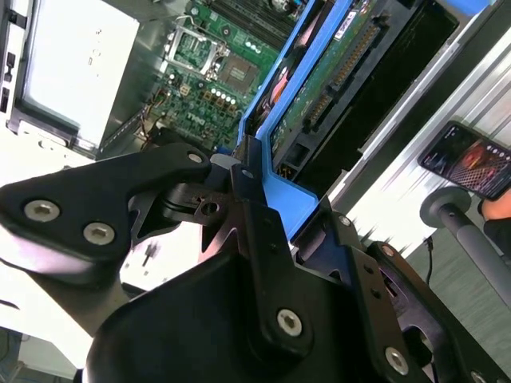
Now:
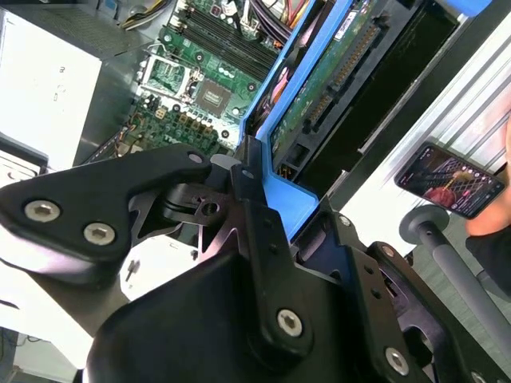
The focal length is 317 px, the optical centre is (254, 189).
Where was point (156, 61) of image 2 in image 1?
[183, 34]
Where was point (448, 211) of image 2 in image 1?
[470, 193]
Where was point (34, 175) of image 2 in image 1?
[63, 145]
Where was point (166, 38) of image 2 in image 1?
[193, 11]
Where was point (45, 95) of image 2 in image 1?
[79, 59]
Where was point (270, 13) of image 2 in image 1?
out of view
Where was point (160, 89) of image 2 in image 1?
[185, 64]
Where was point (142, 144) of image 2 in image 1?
[165, 122]
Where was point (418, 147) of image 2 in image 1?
[443, 126]
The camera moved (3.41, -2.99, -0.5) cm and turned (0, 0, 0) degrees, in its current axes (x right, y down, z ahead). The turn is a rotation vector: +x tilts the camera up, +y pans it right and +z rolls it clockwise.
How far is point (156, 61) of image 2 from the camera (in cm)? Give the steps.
Same point in image 1: (183, 34)
Lens distortion: small
Without the rotation = (183, 34) rotated by (0, 0, 0) degrees = (183, 34)
Shift in x = 183 - 156 = 27 px
Pixels from centre = 183 - 254 = -71 px
Depth = (focal length * move right - pixels from centre * move ahead) / shift = (317 * 3.41 - (-71) * (-0.5)) / 27 = (1080.97 - 35.5) / 27 = 1045.47 / 27 = 38.7 cm
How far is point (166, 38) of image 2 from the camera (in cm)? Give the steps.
Same point in image 1: (193, 11)
Lens distortion: small
Without the rotation = (193, 11) rotated by (0, 0, 0) degrees = (193, 11)
Shift in x = 193 - 166 = 27 px
Pixels from centre = 193 - 254 = -61 px
Depth = (focal length * move right - pixels from centre * move ahead) / shift = (317 * 3.41 - (-61) * (-0.5)) / 27 = (1080.97 - 30.5) / 27 = 1050.47 / 27 = 38.9 cm
